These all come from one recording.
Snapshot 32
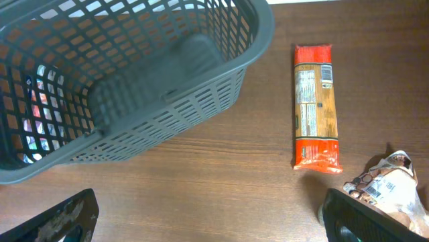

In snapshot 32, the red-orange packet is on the right.
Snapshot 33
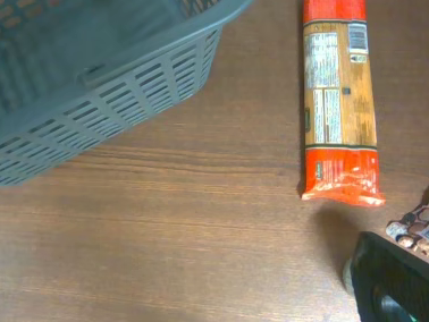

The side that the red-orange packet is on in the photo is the right.
